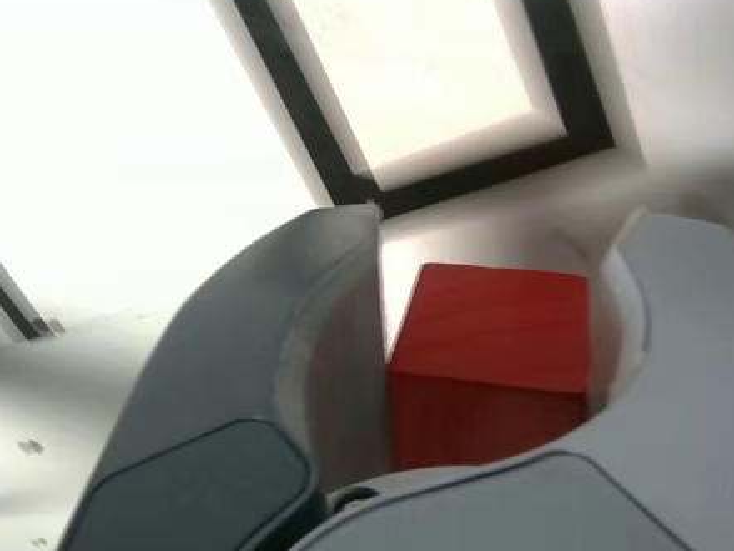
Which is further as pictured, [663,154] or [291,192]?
[291,192]

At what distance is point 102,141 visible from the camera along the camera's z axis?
0.787 feet

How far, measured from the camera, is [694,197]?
7.18 inches

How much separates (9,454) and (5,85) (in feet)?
0.777

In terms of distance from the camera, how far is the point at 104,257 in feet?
0.888

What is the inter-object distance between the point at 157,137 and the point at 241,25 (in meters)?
0.055

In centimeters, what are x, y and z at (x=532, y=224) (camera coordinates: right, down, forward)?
(5.2, -1.6, 20.3)

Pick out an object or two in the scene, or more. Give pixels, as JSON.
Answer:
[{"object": "red cube", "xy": [489, 346]}]

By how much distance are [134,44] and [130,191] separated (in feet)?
0.186

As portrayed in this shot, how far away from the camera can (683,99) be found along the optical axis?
0.170 m

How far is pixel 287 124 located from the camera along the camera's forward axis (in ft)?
0.696

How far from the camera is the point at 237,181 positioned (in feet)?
0.754

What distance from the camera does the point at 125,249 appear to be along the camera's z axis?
10.42 inches

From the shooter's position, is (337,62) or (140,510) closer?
(140,510)

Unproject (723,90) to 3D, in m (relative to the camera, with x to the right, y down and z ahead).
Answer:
(0.093, -0.048, 0.166)

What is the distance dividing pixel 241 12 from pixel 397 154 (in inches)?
2.52

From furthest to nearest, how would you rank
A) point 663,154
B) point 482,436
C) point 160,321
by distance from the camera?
point 160,321 → point 663,154 → point 482,436

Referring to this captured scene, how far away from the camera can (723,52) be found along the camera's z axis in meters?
0.162
